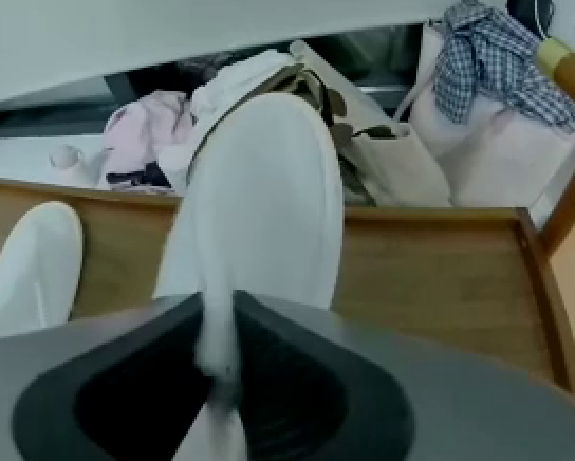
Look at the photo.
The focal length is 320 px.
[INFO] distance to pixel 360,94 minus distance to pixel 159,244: 11.3 in
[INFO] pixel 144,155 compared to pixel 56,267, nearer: Pixel 56,267
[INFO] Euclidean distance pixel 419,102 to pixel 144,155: 23.5 in
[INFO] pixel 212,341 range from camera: 4.1 in
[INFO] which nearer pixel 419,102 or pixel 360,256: Pixel 360,256
